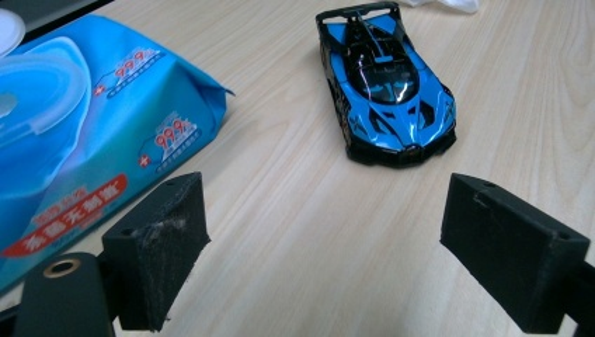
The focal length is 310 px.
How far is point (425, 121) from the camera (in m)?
0.177
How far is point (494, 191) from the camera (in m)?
0.080
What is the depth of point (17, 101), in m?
0.166
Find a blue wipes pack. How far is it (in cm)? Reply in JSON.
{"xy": [112, 108], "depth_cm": 15.9}
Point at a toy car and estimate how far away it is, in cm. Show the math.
Pixel: (395, 108)
Edges: (333, 97), (431, 71)
Size in pixels = √((431 - 333)² + (97 - 71)²) = 101 px
Real size ≈ 6.5 cm
Depth = focal length · real size / size in pixels = 310 · 6.5 / 101 = 20.0 cm
